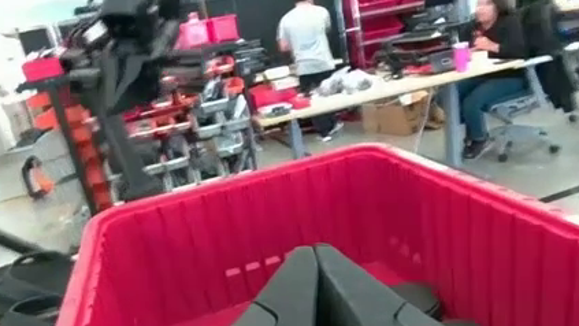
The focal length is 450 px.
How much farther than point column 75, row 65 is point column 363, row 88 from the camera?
The distance from the camera to point column 363, row 88 exceeds that to point column 75, row 65 by 7.8ft.
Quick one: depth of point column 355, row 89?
Measured from the camera, point column 355, row 89 is 9.6ft away.
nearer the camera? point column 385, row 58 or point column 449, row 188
In this photo, of point column 385, row 58 and point column 449, row 188, the one closer to the camera is point column 449, row 188.
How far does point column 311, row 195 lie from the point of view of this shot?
In camera coordinates, point column 311, row 195 has a depth of 2.1ft.
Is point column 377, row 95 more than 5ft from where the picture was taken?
yes
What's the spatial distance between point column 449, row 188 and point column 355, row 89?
The distance from point column 449, row 188 to point column 355, row 89 is 8.2ft.
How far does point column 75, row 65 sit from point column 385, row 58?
distance from point column 385, row 58 to point column 75, row 65 is roughly 9.7ft
